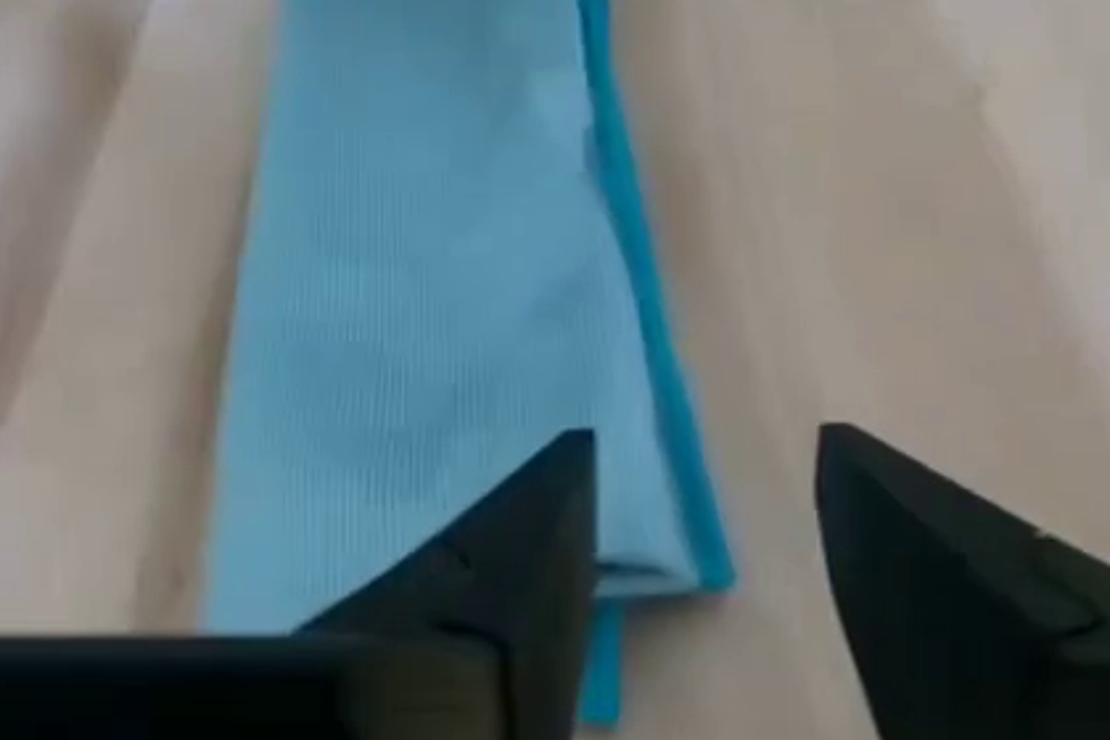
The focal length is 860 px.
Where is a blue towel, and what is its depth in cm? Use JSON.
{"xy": [450, 331], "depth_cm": 18.4}
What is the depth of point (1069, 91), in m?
0.222
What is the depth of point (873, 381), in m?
0.178
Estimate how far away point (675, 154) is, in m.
0.216
